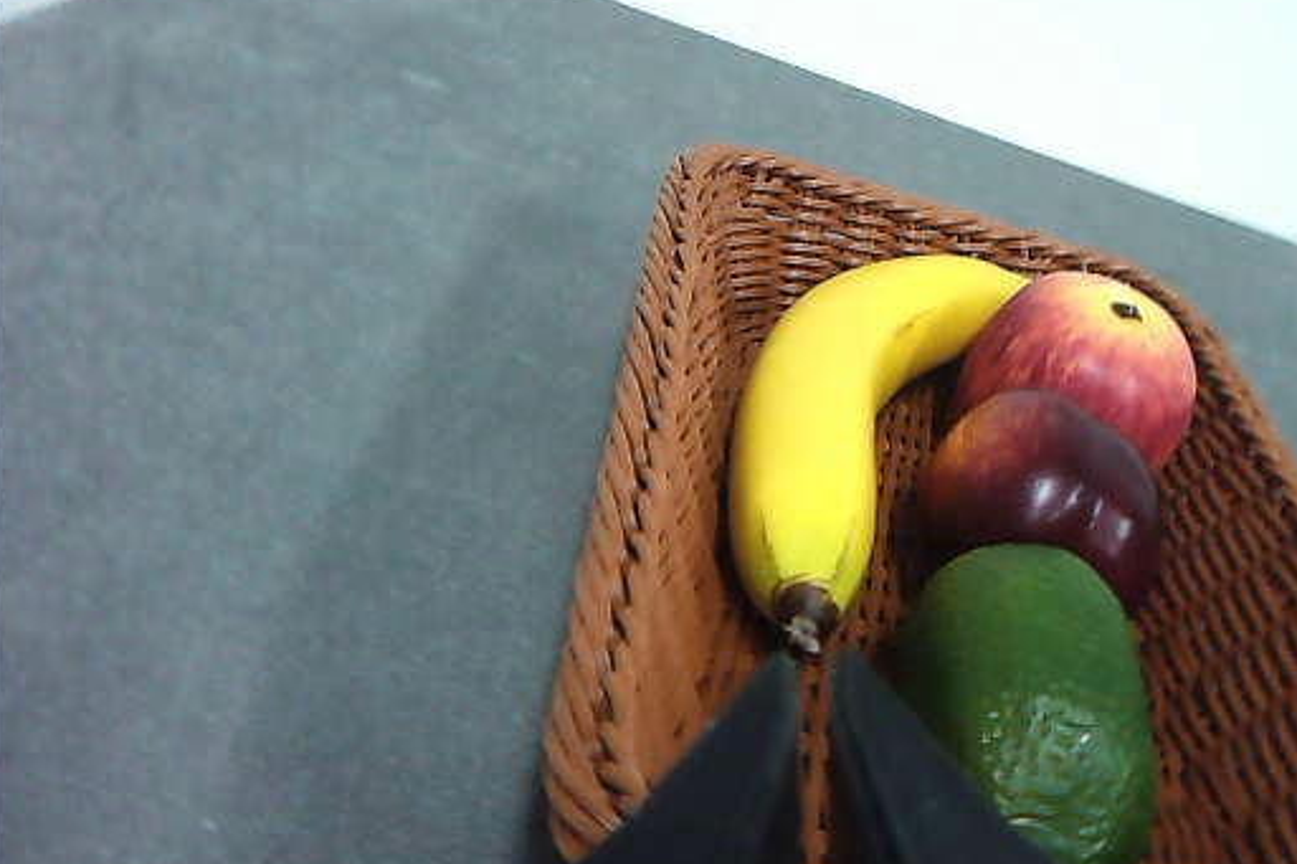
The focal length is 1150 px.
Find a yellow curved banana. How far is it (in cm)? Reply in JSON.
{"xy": [822, 421], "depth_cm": 29.2}
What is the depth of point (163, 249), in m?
0.338
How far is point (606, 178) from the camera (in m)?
0.482
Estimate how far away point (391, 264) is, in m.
0.373
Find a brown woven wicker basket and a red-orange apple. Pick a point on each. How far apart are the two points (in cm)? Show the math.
Brown woven wicker basket: at (639, 464), depth: about 23.7 cm
Red-orange apple: at (1093, 355), depth: about 33.1 cm
Difference in the image plane: about 11.9 cm
Depth difference = 33.1 - 23.7 = 9.4 cm
Straight-line distance = sqrt(difference in the image plane^2 + depth difference^2) = sqrt(11.9^2 + 9.4^2) = 15.2 cm
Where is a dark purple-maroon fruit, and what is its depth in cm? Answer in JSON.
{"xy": [1050, 492], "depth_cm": 28.6}
